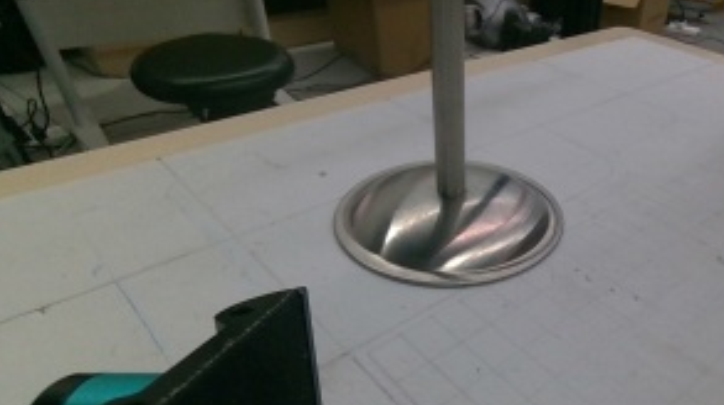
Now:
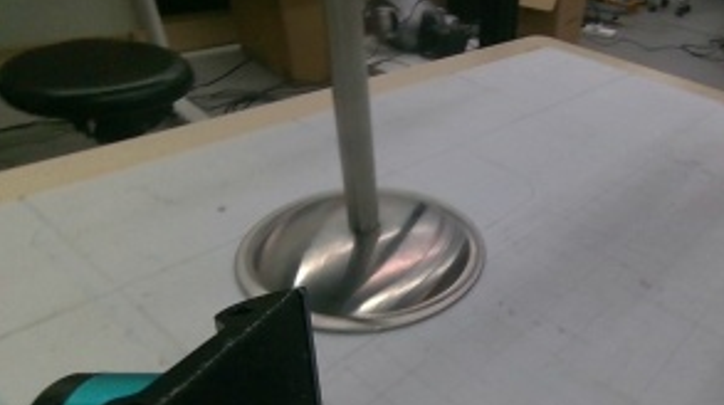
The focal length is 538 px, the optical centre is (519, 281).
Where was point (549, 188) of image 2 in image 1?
[628, 168]
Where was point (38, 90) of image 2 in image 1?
[165, 78]
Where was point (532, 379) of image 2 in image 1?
[605, 339]
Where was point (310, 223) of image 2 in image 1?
[398, 189]
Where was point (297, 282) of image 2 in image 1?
[387, 240]
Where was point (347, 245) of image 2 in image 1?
[434, 209]
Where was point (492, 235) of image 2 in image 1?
[571, 208]
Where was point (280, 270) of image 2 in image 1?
[372, 228]
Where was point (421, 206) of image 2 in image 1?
[503, 178]
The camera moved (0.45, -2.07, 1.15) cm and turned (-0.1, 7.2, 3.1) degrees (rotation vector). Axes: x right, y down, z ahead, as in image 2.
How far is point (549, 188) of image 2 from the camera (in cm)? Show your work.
Same point in image 1: (628, 168)
Lens distortion: small
Without the rotation = (628, 168) rotated by (0.1, -7.2, -3.1) degrees = (553, 165)
Parallax in y = 165 - 188 = -23 px
Pixels from centre = 165 - 281 = -116 px
Depth = (focal length * move down - pixels from centre * move ahead) / parallax = (538 * (-2.07) - (-116) * 1.15) / (-23) = (-1113.66 - (-133.4)) / (-23) = -980.26 / (-23) = 42.6 cm
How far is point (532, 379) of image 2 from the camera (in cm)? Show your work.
Same point in image 1: (605, 339)
Lens distortion: small
Without the rotation = (605, 339) rotated by (0.1, -7.2, -3.1) degrees = (540, 334)
Parallax in y = 334 - 379 = -45 px
Pixels from centre = 334 - 281 = 53 px
Depth = (focal length * move down - pixels from centre * move ahead) / parallax = (538 * (-2.07) - 53 * 1.15) / (-45) = (-1113.66 - 60.95) / (-45) = -1174.61 / (-45) = 26.1 cm
